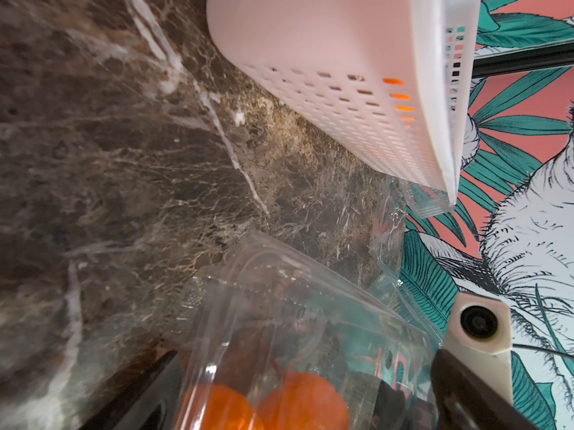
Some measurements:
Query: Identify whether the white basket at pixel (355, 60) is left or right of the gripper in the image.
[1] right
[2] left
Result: [1] right
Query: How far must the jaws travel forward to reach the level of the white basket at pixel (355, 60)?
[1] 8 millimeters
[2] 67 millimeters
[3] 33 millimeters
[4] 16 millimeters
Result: [3] 33 millimeters
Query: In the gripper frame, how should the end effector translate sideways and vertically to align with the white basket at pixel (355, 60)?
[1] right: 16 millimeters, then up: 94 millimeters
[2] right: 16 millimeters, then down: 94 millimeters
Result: [1] right: 16 millimeters, then up: 94 millimeters
